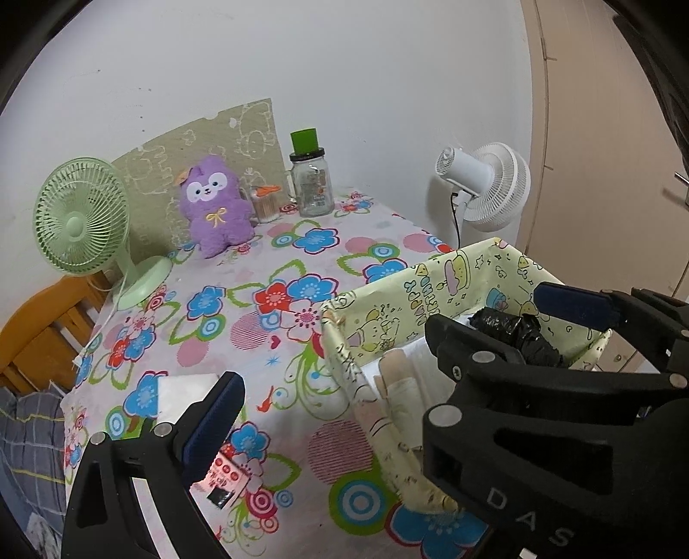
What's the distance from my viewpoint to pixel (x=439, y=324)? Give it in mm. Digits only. 100
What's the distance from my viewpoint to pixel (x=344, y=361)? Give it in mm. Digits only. 153
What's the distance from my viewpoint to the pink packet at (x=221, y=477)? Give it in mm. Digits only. 175
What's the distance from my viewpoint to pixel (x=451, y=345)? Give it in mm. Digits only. 88
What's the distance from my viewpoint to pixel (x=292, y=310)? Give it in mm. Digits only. 338
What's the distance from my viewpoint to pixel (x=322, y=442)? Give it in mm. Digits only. 208
